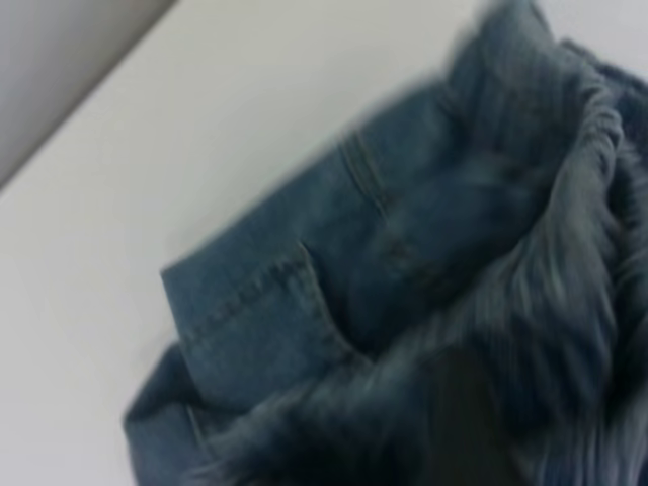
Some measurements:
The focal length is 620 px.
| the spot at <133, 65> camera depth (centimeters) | 43.9 |
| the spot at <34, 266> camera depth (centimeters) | 44.6 |
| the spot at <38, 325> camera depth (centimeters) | 44.1 |
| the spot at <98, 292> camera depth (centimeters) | 43.1 |
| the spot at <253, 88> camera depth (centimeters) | 41.5 |
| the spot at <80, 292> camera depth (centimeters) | 43.5 |
